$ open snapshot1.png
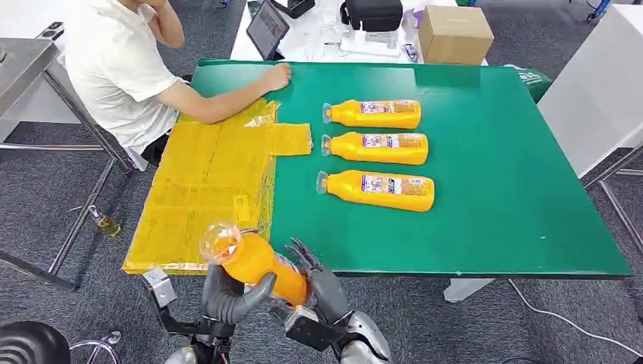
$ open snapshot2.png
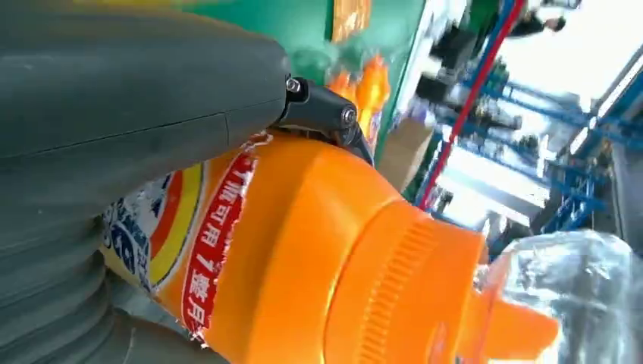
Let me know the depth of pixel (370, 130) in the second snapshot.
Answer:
26.2 in
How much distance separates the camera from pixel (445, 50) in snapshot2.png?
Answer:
38.2 in
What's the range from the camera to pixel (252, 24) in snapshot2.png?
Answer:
13.9 in
